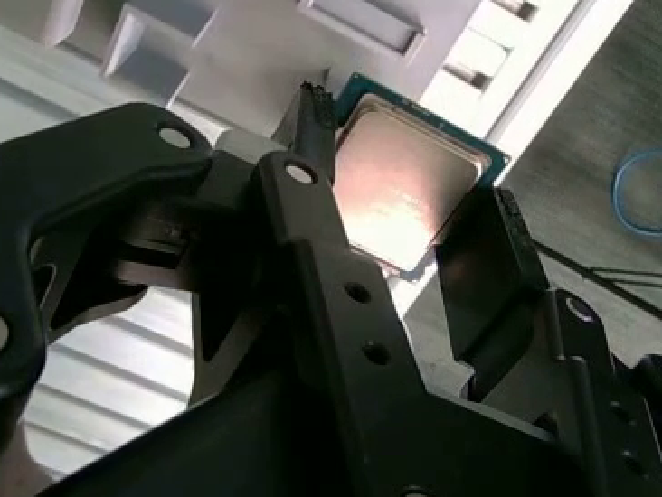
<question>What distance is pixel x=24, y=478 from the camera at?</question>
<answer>Roughly 6.8 centimetres.</answer>
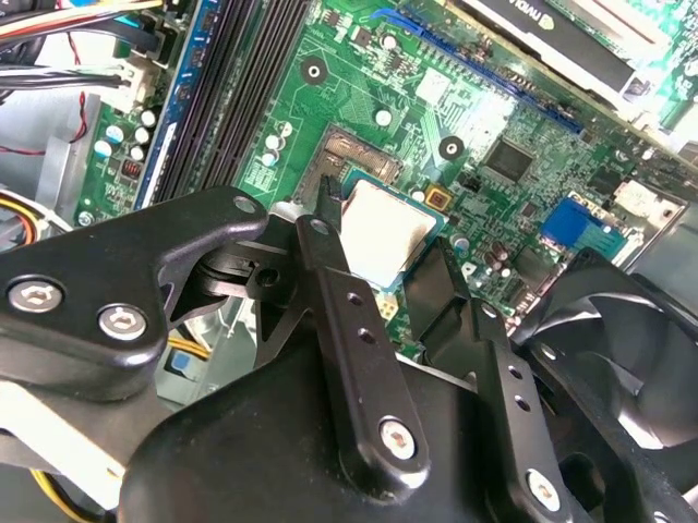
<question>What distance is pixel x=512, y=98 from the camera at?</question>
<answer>Roughly 20.3 centimetres.</answer>
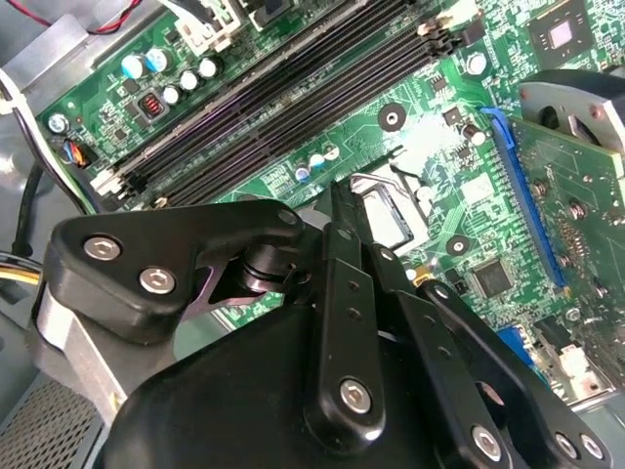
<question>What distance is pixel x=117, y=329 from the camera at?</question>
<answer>Roughly 7.1 centimetres.</answer>
